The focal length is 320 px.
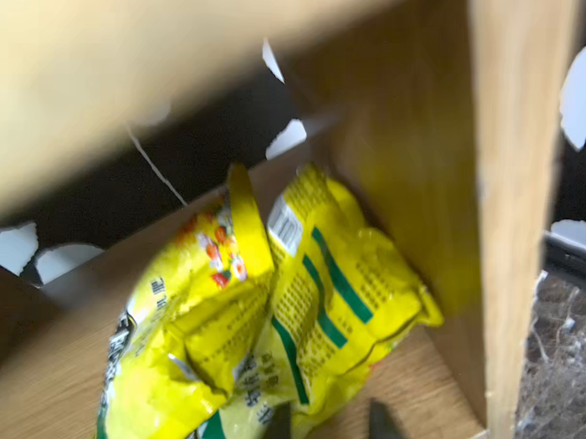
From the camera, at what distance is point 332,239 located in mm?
129

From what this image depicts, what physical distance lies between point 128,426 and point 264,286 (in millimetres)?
67

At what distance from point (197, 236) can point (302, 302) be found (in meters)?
0.068

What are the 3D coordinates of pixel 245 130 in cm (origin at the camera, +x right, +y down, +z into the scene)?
(-5.9, -10.8, 43.7)

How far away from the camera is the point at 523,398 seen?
0.242 meters

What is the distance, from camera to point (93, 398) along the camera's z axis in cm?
21.2

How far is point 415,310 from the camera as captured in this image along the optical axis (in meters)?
0.101

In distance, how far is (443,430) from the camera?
4.63 inches

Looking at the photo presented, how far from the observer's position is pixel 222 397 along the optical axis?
11.7 centimetres

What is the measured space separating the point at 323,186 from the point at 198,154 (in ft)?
0.999

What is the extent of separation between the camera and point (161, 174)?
40.8 cm

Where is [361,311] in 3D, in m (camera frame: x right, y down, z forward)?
(0.024, 0.030, 0.108)

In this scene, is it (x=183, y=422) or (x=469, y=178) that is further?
(x=183, y=422)

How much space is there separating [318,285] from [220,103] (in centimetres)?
33.6

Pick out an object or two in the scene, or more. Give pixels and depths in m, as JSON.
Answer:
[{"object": "fertilizer bag", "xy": [269, 308], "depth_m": 0.139}]

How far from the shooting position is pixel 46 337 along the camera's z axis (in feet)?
0.914

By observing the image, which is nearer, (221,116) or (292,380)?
(292,380)

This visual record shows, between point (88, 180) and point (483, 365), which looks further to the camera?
point (88, 180)
